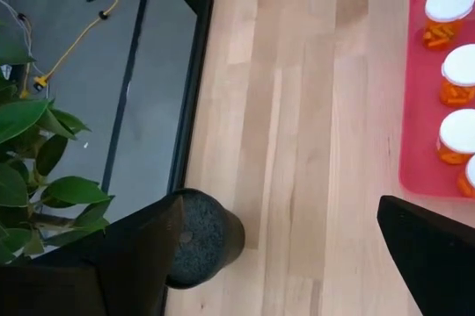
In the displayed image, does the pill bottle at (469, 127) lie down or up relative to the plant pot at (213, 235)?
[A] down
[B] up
B
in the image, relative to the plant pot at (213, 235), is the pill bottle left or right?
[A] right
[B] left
A
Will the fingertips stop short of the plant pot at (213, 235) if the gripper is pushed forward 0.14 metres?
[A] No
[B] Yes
B
